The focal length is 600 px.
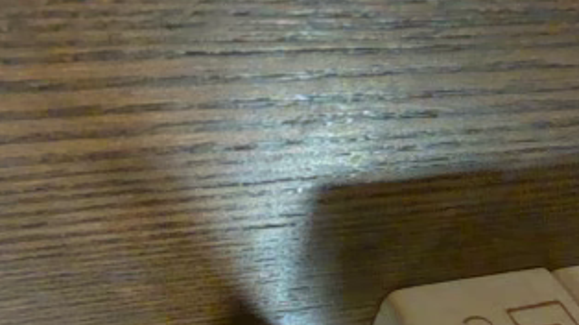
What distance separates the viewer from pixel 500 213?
0.293 feet

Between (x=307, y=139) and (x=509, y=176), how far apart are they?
0.03m

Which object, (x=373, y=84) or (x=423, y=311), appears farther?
(x=423, y=311)

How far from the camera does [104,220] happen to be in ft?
0.22

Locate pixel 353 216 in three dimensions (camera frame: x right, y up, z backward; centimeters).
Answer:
(0.8, -0.7, -8.0)

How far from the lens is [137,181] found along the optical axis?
65 mm

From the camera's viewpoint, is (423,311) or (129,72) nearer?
(129,72)

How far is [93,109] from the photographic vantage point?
0.189 feet

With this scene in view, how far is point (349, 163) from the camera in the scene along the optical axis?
7.4 centimetres

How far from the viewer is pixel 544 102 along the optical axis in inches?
3.07

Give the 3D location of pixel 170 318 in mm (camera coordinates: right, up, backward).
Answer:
(-17, -22, -81)

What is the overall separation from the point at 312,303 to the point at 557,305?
38mm

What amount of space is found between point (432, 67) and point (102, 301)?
0.05 m

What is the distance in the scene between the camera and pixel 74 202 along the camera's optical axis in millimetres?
64

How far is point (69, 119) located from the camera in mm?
57

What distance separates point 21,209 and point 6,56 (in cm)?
1.8

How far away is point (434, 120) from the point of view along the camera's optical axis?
0.07 metres

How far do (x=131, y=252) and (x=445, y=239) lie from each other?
45 millimetres

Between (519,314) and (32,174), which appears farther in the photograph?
(519,314)

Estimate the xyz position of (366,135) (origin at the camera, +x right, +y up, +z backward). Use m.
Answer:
(0.009, 0.003, -0.072)
